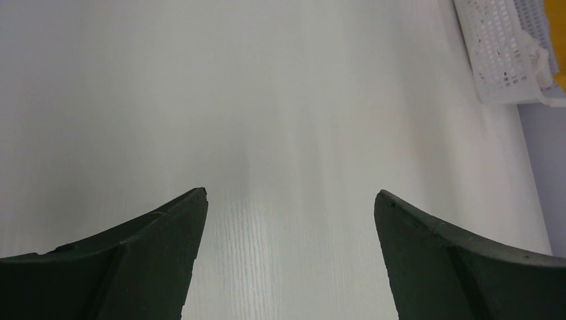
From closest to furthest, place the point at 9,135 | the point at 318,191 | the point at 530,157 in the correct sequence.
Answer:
the point at 9,135, the point at 318,191, the point at 530,157

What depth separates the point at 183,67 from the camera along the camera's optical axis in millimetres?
279

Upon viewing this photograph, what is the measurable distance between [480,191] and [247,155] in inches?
18.24

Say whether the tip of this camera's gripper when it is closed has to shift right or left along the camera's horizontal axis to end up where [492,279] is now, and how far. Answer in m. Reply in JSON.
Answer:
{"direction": "right", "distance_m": 0.044}

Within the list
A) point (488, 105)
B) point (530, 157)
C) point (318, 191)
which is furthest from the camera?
point (530, 157)

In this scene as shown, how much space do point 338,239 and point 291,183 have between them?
3.52 inches

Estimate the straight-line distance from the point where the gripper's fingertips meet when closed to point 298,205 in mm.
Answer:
170

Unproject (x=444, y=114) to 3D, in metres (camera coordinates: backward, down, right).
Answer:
(-0.512, -0.082, 0.280)

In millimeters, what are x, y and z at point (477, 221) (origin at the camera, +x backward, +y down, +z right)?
(-502, 107, 334)

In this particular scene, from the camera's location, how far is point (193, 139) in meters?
0.271

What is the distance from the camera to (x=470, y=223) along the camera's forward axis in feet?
1.634

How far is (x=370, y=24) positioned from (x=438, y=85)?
0.588 ft

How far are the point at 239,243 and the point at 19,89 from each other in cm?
21.1

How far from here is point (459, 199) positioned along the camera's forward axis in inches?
19.13

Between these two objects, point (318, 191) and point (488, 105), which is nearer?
point (318, 191)

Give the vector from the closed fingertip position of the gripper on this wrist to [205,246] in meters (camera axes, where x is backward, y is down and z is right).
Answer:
(-0.108, 0.058, -0.073)

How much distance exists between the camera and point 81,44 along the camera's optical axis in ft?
0.776

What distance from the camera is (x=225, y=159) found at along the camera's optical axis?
0.283 metres

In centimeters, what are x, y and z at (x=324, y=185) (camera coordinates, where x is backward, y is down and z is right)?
(-34.1, 3.0, 4.3)

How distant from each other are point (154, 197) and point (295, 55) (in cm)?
23.1

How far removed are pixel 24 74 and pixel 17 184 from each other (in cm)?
8.3

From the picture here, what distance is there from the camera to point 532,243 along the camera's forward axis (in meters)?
0.599

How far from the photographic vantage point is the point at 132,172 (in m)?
0.239

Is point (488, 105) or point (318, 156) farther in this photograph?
point (488, 105)

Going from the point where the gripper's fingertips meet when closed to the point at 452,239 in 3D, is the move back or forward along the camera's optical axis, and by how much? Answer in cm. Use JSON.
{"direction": "back", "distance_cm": 6.5}

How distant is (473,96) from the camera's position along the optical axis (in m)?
0.587

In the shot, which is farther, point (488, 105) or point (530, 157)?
point (530, 157)
